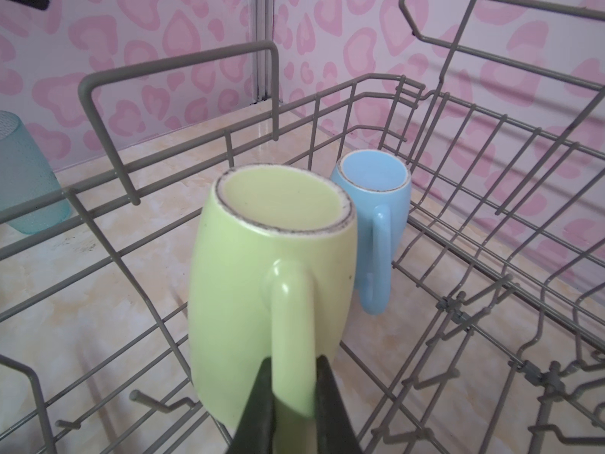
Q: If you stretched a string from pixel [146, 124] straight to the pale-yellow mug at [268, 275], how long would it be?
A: 56.3 cm
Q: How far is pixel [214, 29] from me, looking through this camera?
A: 49.8 cm
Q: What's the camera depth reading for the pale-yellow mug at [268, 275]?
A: 8.2 cm
